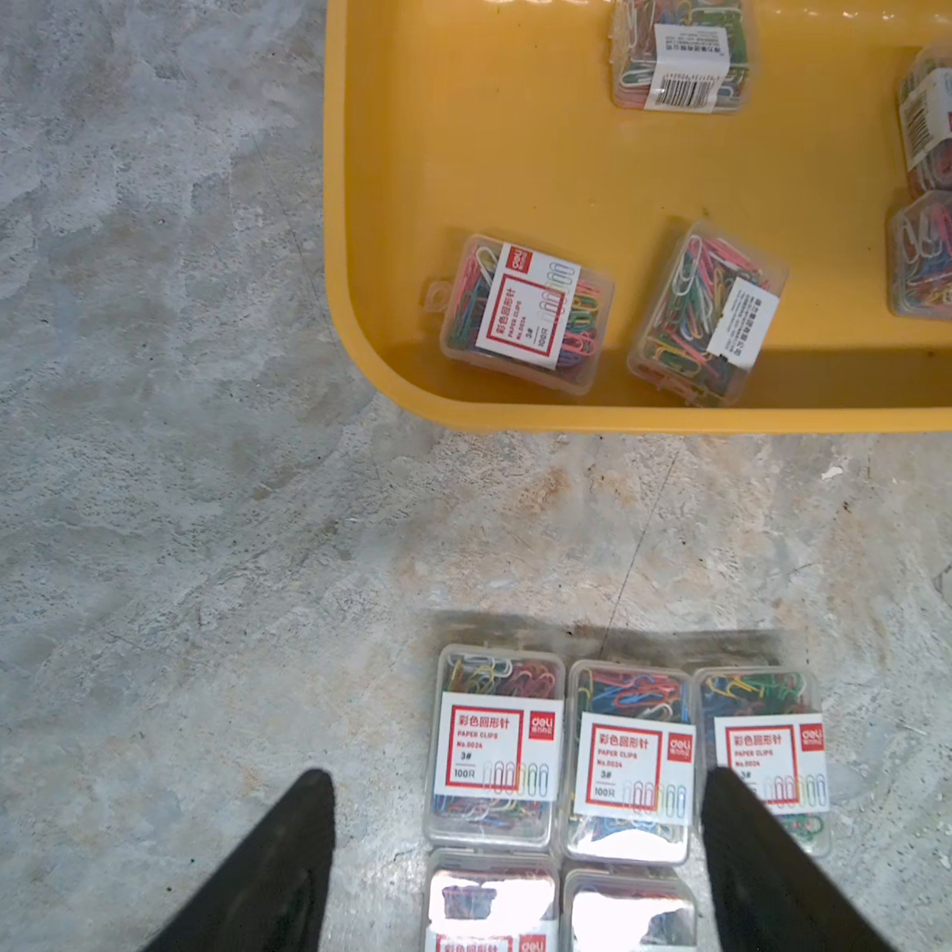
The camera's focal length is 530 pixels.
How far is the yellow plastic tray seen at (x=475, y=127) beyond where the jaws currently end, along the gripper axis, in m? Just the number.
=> 0.255
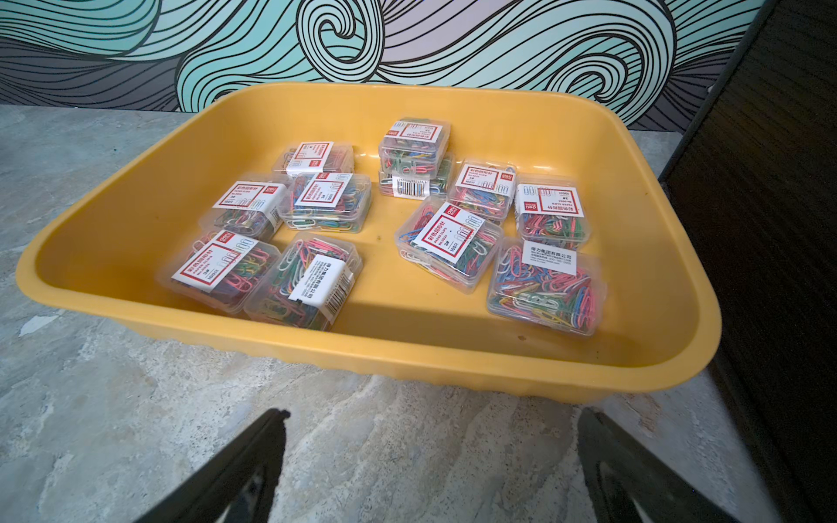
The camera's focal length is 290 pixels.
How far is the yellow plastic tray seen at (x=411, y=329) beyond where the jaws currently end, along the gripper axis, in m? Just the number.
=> 0.100
